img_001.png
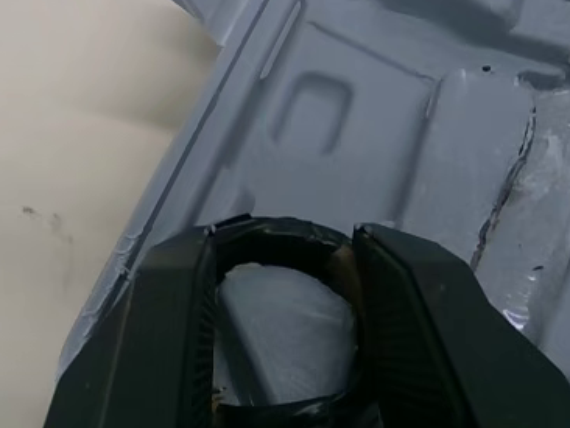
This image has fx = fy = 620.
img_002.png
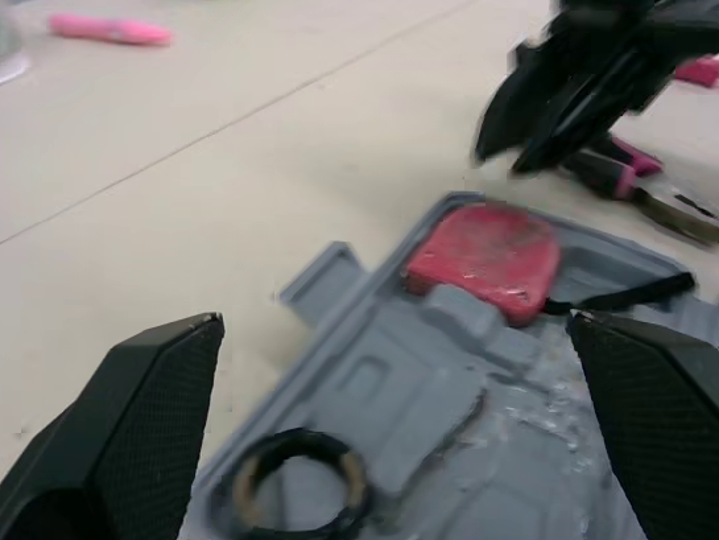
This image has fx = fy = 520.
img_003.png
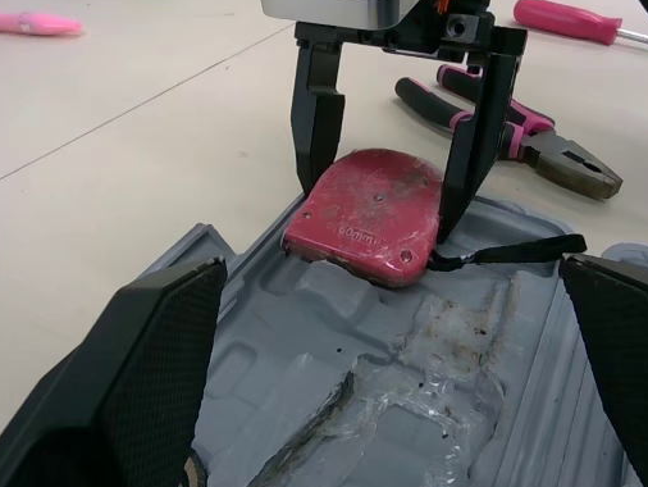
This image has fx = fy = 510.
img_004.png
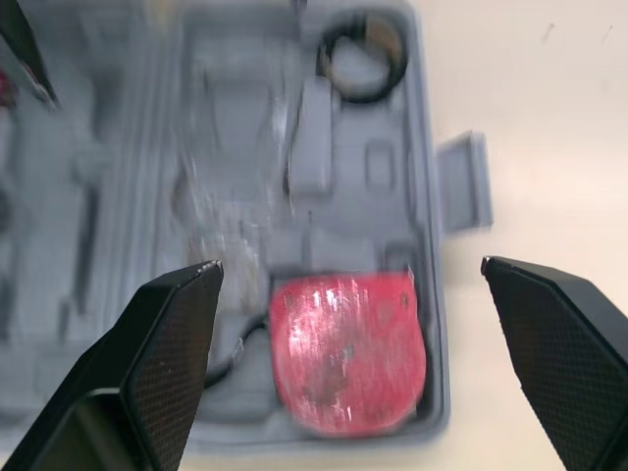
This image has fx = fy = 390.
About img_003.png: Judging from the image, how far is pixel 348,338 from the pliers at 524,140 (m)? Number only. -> 0.164
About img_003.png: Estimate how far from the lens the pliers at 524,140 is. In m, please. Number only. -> 0.273
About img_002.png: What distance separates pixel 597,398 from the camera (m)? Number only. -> 0.094
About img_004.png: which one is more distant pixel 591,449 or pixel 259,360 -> pixel 259,360
